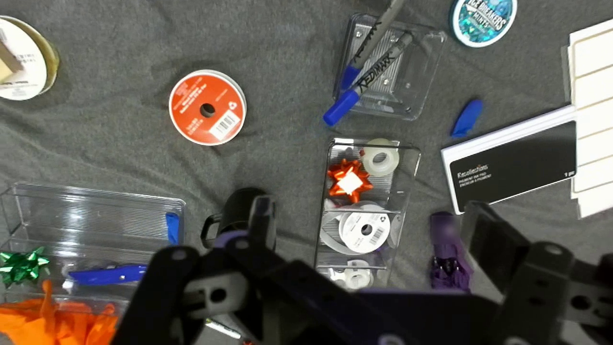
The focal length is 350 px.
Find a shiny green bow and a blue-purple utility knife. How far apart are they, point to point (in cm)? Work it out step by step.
Shiny green bow: at (24, 266), depth ≈ 52.9 cm
Blue-purple utility knife: at (107, 274), depth ≈ 55.2 cm
Gap in the image plane ≈ 11.4 cm
Depth gap = 55.2 − 52.9 = 2.3 cm
Total distance = √(gap in the image plane² + depth gap²) = √(11.4² + 2.3²) = 11.6 cm
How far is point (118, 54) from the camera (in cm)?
45.5
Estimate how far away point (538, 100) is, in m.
0.512
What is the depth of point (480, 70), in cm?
48.8
